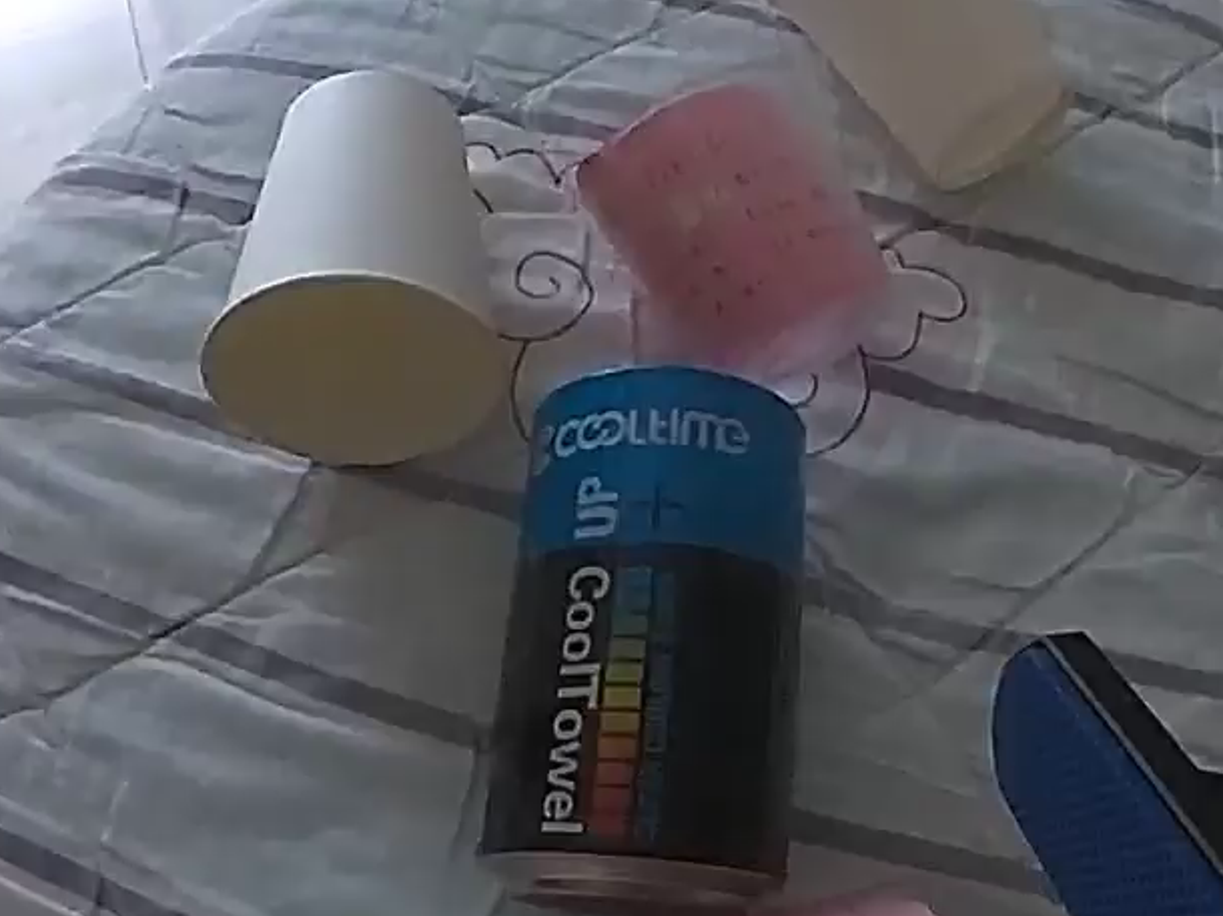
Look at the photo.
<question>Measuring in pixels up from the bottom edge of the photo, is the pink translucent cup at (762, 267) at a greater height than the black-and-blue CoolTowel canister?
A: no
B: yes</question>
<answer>B</answer>
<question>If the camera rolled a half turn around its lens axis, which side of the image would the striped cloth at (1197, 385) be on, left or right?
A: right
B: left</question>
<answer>B</answer>
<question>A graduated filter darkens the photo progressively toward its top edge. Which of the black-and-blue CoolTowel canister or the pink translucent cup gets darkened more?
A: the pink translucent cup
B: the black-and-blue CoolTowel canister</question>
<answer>A</answer>
